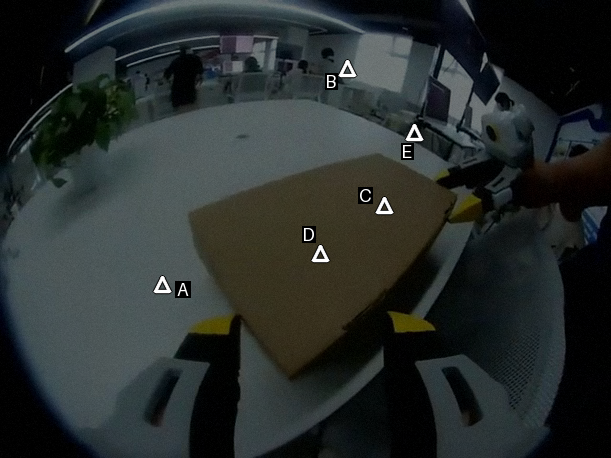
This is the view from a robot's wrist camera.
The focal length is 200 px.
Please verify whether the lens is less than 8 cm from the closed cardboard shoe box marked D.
No

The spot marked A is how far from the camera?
Approximately 19.0 cm

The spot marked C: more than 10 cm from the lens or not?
Yes

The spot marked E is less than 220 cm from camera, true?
Yes

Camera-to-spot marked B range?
Approximately 421.3 cm

